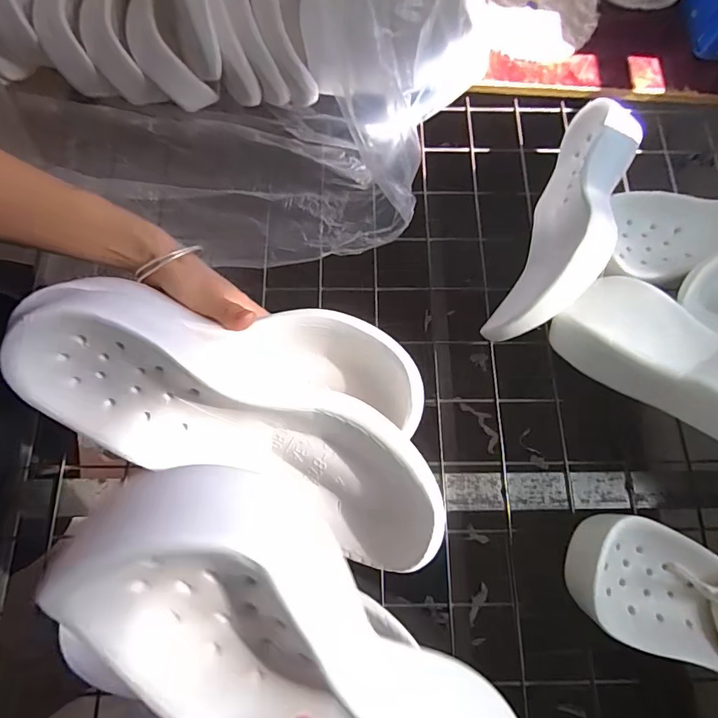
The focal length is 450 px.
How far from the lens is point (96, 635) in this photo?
0.614 feet

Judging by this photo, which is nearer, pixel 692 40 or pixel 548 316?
pixel 548 316

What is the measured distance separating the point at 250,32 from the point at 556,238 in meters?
0.41

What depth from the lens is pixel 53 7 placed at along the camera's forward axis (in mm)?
503

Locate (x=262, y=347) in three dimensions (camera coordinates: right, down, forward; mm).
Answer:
(-71, -9, 330)

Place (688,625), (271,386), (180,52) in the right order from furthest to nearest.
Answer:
(180,52), (688,625), (271,386)

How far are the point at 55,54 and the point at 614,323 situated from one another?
0.68 m

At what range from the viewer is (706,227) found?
517 millimetres

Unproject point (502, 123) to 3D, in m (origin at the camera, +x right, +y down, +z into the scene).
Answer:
(0.191, -0.315, 0.601)

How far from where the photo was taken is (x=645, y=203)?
1.685ft

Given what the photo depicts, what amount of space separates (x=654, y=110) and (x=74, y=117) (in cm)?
74.8

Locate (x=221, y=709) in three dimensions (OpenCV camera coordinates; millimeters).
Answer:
(-65, 166, 214)

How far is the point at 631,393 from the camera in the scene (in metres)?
0.44

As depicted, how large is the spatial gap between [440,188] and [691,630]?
528 millimetres

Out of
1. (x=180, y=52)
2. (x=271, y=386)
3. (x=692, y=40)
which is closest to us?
(x=271, y=386)

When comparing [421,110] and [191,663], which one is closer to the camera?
[191,663]

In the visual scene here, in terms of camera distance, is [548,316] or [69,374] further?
[548,316]

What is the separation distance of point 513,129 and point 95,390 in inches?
22.93

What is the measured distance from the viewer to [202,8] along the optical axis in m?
0.47

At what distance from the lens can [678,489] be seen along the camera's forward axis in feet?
1.54

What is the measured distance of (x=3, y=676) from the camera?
0.41 meters

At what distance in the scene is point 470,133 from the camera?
59.8 centimetres

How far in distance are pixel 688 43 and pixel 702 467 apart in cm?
54.7
